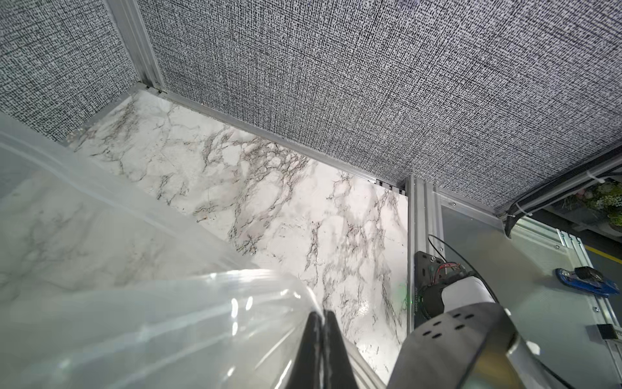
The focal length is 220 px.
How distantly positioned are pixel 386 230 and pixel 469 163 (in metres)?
0.26

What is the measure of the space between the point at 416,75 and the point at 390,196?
0.25 metres

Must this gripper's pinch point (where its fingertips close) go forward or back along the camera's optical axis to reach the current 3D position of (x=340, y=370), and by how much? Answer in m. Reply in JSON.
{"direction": "back", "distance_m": 0.032}

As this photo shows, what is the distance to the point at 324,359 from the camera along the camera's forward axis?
7.0 centimetres

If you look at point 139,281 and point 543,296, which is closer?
point 139,281

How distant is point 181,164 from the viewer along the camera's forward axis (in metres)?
0.43

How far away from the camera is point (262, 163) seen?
48.6 centimetres

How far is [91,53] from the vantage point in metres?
0.42

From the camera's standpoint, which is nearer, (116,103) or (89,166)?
(89,166)

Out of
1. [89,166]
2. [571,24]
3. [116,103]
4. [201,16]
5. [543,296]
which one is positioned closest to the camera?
[571,24]

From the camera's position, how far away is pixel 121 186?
38.1 centimetres

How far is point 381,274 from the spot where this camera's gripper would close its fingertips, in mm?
377

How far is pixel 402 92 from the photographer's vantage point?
1.434 feet

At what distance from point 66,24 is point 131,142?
0.20 m

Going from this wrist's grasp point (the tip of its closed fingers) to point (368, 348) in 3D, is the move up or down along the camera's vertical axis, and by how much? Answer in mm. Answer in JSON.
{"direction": "down", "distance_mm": 188}

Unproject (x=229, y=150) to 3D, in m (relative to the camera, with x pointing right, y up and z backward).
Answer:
(-0.194, 0.099, -0.479)

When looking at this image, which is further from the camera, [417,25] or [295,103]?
[295,103]

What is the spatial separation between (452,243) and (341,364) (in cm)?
56.2

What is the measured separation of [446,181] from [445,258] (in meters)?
0.20

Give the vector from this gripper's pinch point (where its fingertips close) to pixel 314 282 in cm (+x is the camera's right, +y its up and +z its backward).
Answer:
(-0.6, -9.3, -30.0)

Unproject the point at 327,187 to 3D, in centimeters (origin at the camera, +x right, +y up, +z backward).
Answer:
(2.2, 2.3, -50.5)

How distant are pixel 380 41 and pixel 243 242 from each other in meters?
0.41

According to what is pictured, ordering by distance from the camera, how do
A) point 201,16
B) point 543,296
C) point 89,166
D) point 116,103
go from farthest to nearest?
point 543,296 > point 116,103 > point 201,16 > point 89,166

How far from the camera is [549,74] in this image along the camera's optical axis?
0.36 metres

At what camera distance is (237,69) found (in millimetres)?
483

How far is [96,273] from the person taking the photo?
31.2 centimetres

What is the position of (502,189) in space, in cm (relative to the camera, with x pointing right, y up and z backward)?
(47.8, 2.2, -56.1)
